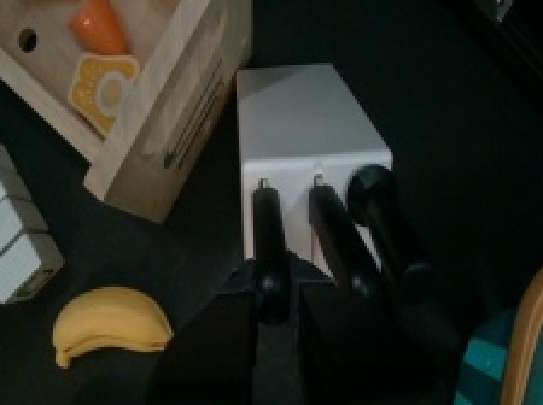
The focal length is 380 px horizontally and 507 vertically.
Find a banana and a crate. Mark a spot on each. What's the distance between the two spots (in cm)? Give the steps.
Banana: at (126, 319), depth: about 27.4 cm
Crate: at (187, 22), depth: about 18.4 cm
Gap in the image plane: about 13.8 cm
Depth gap = 27.4 - 18.4 = 9.0 cm
Straight-line distance = sqrt(gap in the image plane^2 + depth gap^2) = sqrt(13.8^2 + 9.0^2) = 16.5 cm
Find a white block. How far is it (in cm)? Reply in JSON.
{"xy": [30, 261], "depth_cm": 26.9}
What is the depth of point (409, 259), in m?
0.133
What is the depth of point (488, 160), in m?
0.307
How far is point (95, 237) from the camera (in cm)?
30.5
